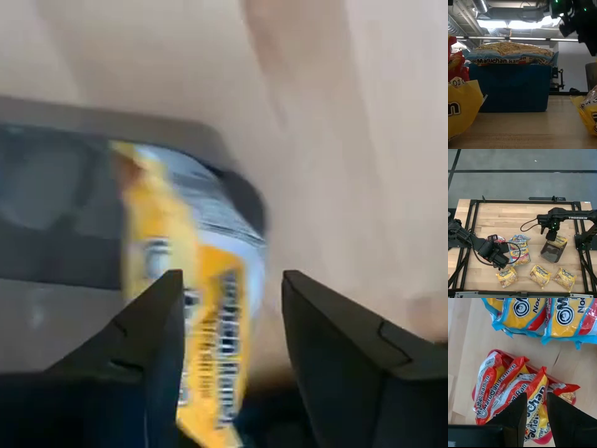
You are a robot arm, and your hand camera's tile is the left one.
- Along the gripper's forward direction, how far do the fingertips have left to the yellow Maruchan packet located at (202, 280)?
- 0.039 meters
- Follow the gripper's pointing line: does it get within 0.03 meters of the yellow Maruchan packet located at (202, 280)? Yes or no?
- yes
